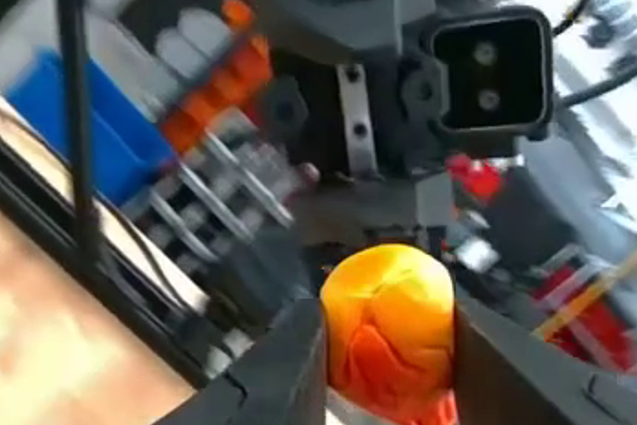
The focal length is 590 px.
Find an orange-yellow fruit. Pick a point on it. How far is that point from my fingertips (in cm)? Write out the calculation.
Where the fingertips would meet: pixel (384, 324), depth ≈ 10.9 cm
Orange-yellow fruit: pixel (387, 294), depth ≈ 9.9 cm
Ahead = object depth - fingertip depth = 9.9 - 10.9 = -1.0 cm
Right of the fingertips ≈ 0.0 cm
Down from the fingertips ≈ -0.7 cm
Distance = √(ahead² + right² + down²) = √((-1.0)² + 0.0² + (-0.7)²) = 1.2 cm
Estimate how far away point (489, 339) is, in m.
0.083
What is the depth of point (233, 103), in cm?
268.7
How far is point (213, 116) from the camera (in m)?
2.687
